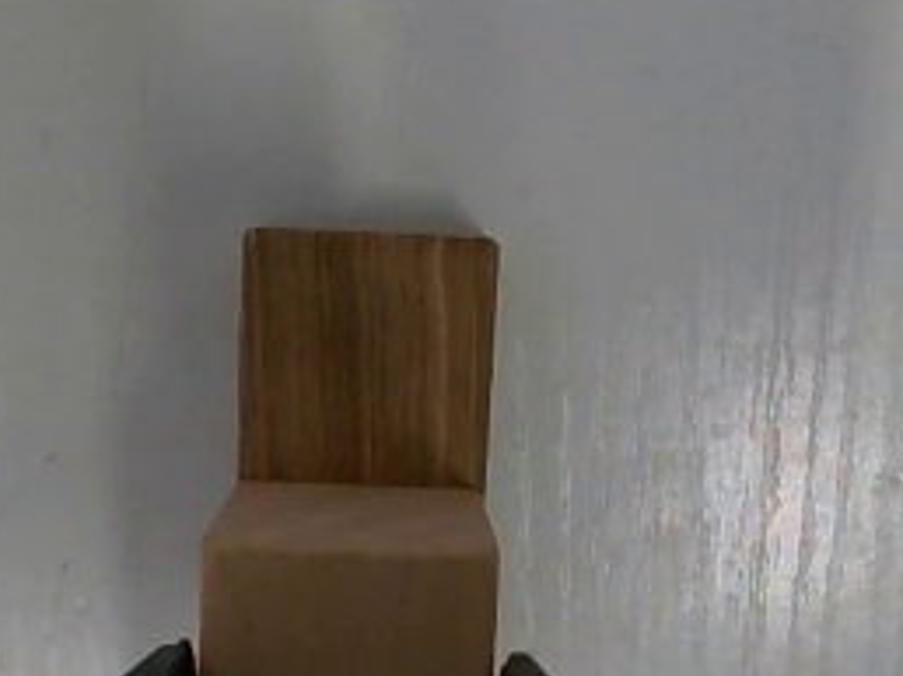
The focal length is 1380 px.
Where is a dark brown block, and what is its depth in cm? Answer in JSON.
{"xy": [365, 387], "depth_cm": 16.0}
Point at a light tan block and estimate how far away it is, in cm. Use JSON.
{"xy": [348, 593], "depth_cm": 13.7}
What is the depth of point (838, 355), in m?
0.173
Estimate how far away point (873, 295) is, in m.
0.172
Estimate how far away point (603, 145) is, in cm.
16.8
